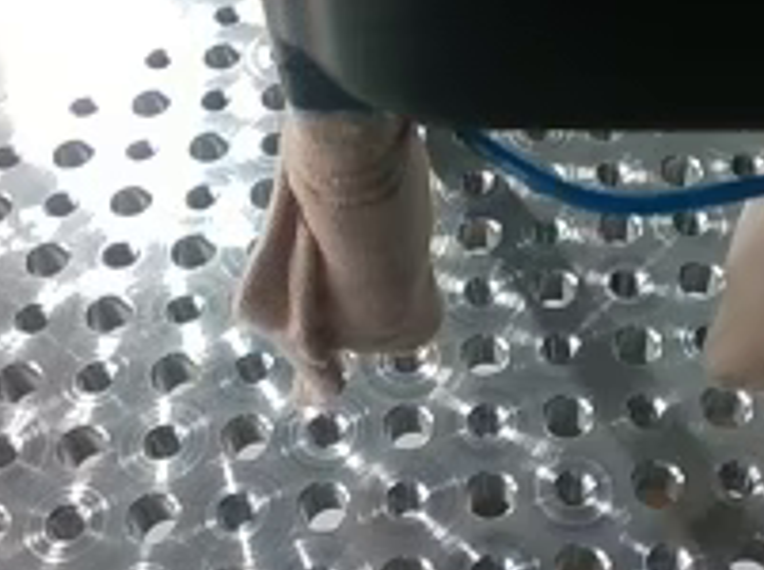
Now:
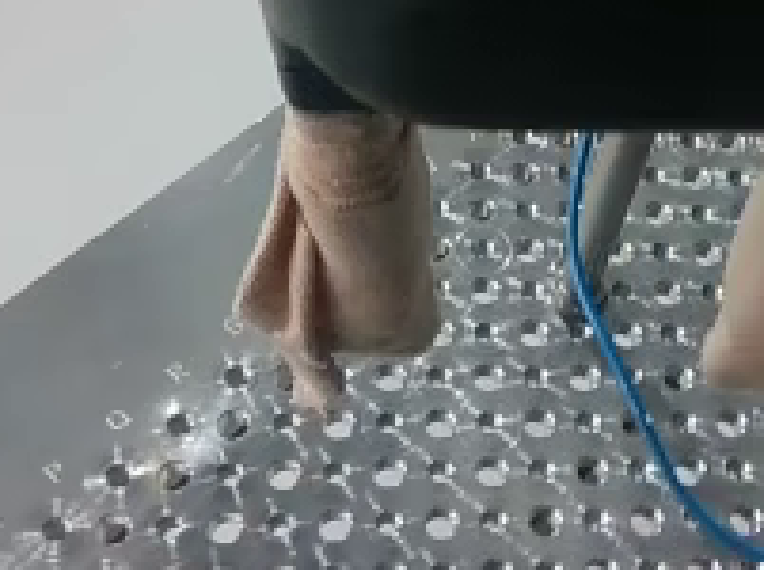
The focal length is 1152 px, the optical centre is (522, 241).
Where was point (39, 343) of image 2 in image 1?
out of view
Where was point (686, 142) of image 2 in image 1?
out of view
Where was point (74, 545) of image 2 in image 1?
out of view
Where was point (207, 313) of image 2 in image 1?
out of view
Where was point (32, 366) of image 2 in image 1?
out of view
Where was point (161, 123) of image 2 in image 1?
out of view
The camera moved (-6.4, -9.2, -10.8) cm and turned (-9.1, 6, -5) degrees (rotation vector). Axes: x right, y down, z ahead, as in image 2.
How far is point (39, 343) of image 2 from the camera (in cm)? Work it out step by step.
In image 1: out of view, so can't triangulate
Depth by eye ≈ 32.5 cm
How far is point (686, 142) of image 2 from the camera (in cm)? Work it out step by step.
In image 1: out of view, so can't triangulate
Depth by eye ≈ 38.5 cm
